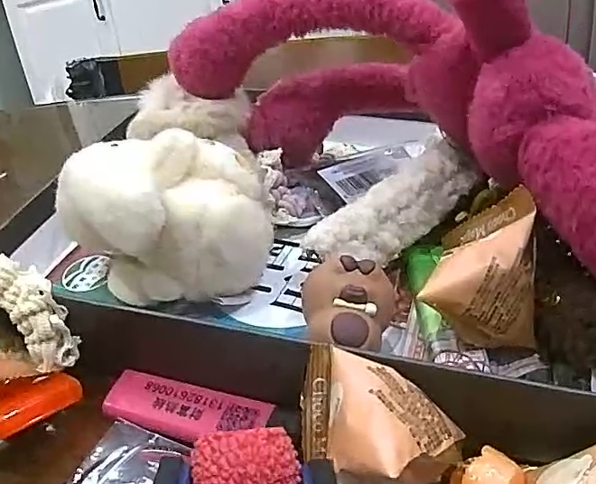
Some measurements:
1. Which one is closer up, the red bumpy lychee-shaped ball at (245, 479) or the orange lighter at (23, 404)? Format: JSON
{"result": "red bumpy lychee-shaped ball"}
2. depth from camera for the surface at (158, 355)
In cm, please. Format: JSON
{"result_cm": 20.0}
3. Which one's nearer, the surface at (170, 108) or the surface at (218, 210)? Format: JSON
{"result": "surface at (218, 210)"}
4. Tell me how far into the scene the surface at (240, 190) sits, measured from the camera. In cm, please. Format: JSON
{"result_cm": 22.3}
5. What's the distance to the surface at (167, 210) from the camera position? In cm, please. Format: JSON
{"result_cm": 20.6}
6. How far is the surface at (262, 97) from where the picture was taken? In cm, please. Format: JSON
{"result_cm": 29.0}
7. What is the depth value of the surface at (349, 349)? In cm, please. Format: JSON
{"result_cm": 17.3}
